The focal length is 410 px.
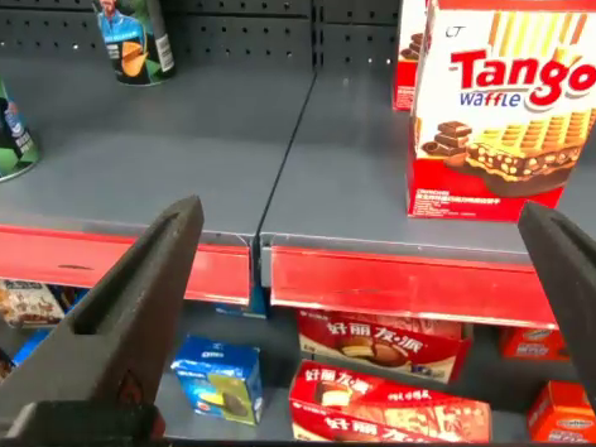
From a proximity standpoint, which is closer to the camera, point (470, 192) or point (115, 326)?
point (115, 326)

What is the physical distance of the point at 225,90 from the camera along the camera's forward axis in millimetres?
454

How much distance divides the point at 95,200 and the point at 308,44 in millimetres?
293

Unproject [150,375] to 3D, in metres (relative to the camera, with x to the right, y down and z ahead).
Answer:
(-0.030, 0.031, 0.087)

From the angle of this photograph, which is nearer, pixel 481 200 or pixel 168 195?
pixel 481 200

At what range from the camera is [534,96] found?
21.9 centimetres

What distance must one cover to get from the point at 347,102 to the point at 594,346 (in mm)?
374

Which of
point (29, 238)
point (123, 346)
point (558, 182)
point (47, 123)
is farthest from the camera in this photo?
point (47, 123)

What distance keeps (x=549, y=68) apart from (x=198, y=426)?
1.953ft

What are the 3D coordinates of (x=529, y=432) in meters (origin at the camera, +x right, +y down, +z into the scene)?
(0.319, 0.289, 0.542)

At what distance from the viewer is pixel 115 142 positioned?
1.255ft

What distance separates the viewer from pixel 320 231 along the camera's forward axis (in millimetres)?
281

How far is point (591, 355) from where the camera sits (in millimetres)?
83

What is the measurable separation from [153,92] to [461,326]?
0.482m

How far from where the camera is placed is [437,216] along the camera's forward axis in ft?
0.940

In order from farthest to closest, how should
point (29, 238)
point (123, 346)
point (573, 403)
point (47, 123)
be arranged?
point (573, 403) → point (47, 123) → point (29, 238) → point (123, 346)

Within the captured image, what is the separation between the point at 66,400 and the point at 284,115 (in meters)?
0.369

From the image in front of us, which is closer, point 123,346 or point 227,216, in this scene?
point 123,346

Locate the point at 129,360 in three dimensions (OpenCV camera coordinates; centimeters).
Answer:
(-3.0, 2.5, 7.8)

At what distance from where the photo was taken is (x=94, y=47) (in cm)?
52.5

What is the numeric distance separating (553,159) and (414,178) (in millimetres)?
86

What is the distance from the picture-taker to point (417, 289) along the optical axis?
26.6 centimetres

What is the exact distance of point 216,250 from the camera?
0.921 ft
